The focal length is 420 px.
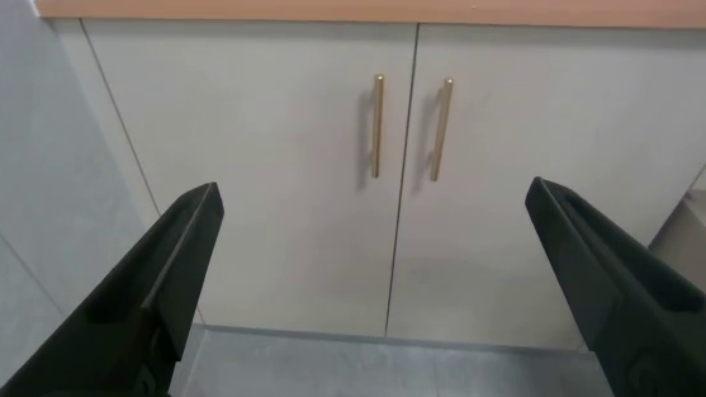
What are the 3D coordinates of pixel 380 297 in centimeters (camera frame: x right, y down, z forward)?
(5.1, 19.1, 79.3)

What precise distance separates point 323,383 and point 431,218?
1.659 feet

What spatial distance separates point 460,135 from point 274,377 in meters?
0.698

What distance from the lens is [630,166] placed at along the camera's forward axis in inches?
21.95

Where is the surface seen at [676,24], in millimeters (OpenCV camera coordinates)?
(337, -181, 441)

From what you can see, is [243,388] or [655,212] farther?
[243,388]

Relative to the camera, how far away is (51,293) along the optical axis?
20.14 inches

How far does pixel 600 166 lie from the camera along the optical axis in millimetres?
562

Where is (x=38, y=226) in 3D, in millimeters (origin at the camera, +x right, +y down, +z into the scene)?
(-386, 34, 491)

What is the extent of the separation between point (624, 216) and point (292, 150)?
19.52 inches

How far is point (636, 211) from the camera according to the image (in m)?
0.605

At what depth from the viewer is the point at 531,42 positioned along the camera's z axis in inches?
18.31

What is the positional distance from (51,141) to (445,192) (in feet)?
1.723

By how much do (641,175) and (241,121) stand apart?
548mm

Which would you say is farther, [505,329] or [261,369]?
[261,369]

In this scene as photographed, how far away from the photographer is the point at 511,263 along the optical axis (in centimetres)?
70.1

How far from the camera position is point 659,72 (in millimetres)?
476

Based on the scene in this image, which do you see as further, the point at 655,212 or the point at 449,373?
the point at 449,373

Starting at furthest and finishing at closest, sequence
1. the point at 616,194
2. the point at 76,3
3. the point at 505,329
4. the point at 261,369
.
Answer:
the point at 261,369
the point at 505,329
the point at 616,194
the point at 76,3

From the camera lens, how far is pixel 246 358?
0.958 meters

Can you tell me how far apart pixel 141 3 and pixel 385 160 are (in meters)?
0.352

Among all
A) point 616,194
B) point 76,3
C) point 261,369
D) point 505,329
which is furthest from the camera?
point 261,369

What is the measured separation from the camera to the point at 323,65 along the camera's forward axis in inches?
19.72
